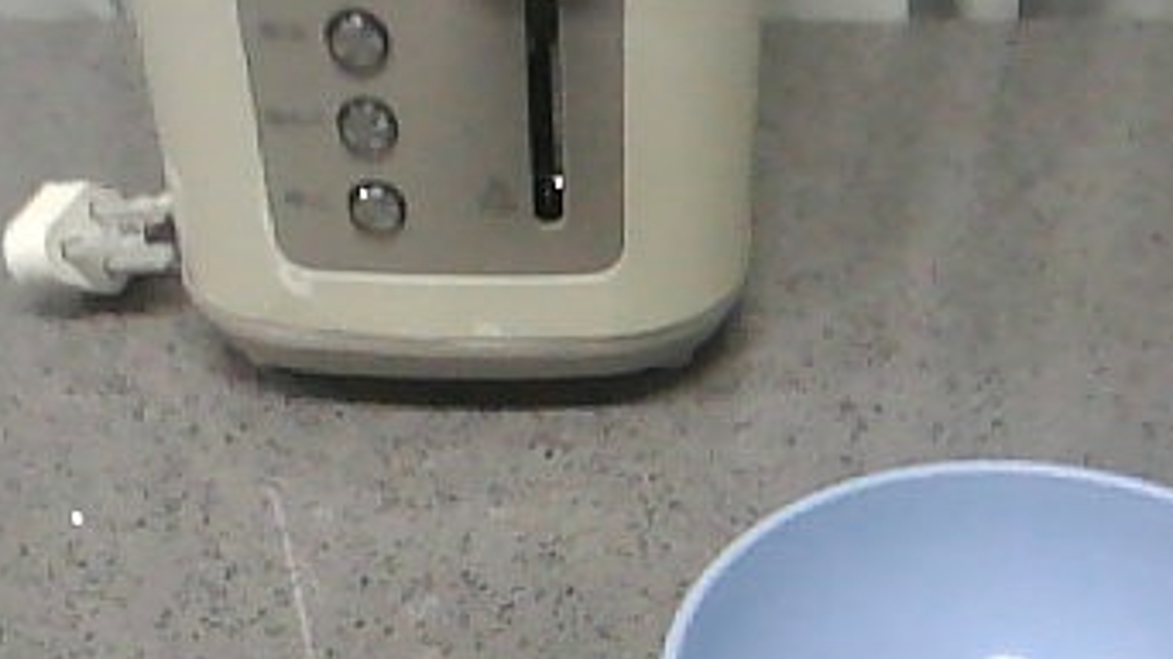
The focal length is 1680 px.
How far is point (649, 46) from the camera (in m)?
0.37
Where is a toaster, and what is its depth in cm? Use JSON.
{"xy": [447, 42], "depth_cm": 36.5}
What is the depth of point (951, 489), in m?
0.33
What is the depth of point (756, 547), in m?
0.32
